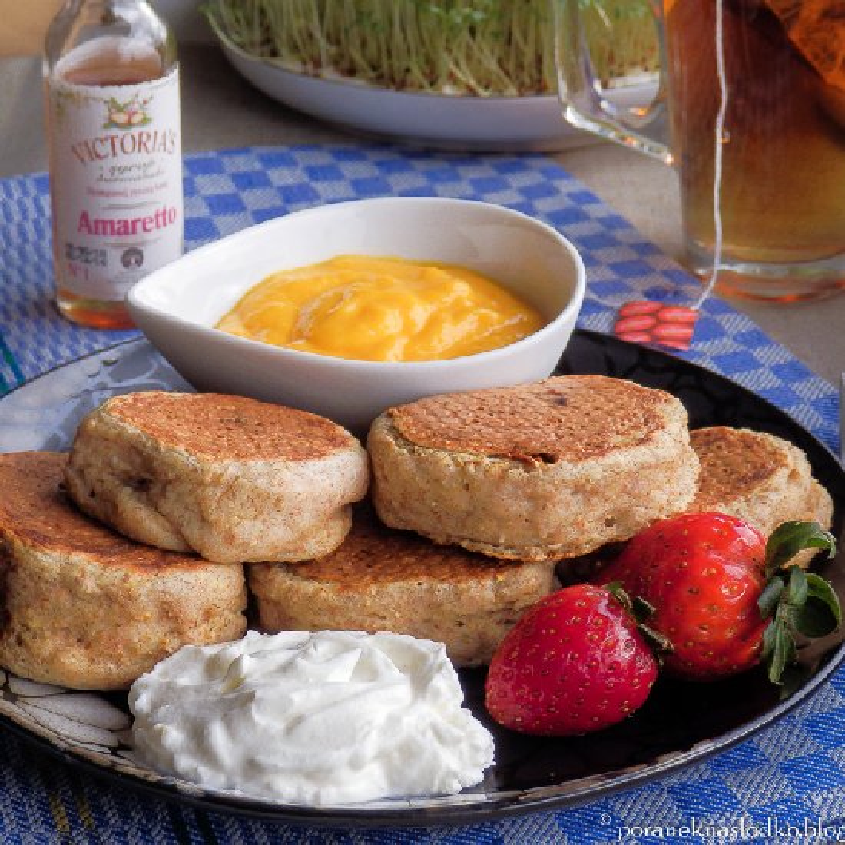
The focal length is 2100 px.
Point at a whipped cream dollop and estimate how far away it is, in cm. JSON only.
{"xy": [311, 718], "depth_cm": 38.5}
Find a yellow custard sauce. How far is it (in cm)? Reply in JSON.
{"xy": [383, 311], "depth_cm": 49.0}
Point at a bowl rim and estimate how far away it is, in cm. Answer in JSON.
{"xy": [366, 363], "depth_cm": 46.3}
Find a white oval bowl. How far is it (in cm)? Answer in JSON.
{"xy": [358, 231], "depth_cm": 53.5}
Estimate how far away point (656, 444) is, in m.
0.44
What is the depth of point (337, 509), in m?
0.43
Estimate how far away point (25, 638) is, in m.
0.41
